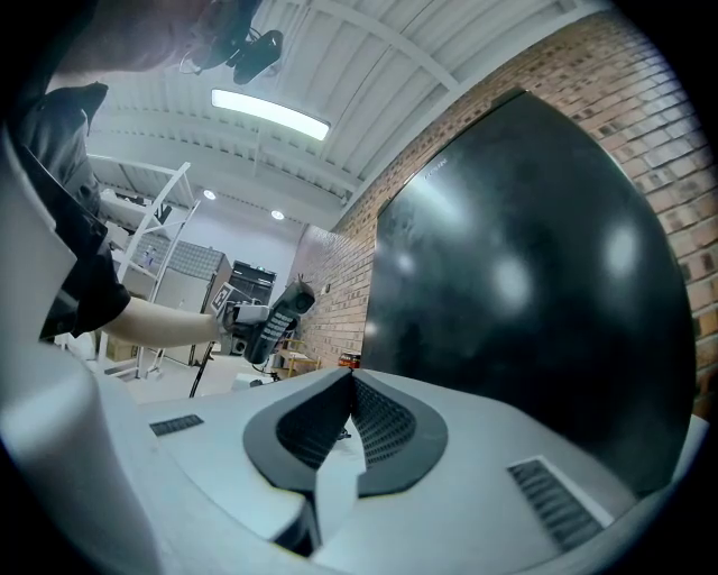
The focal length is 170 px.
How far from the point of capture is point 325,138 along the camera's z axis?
1.49 meters

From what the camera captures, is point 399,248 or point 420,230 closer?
point 420,230

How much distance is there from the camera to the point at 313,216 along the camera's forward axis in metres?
2.23

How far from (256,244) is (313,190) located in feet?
10.49

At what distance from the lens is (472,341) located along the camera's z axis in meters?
0.14

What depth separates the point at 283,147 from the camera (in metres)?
1.52

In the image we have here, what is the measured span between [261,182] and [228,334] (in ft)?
7.43

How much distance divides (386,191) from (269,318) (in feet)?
4.38

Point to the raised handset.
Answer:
(277,319)

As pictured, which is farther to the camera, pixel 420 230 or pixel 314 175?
pixel 314 175

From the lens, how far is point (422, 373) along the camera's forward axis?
7.01 inches

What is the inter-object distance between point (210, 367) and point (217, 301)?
2.86m

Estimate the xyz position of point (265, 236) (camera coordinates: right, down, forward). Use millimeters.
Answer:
(-2684, -1483, 4452)

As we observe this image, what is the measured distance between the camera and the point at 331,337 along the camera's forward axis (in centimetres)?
135.2

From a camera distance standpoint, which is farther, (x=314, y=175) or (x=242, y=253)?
(x=242, y=253)

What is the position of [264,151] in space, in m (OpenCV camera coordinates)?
(-1.067, -1.553, 1.474)

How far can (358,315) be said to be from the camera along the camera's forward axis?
1.10 m

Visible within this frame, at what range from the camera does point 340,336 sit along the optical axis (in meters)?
1.23
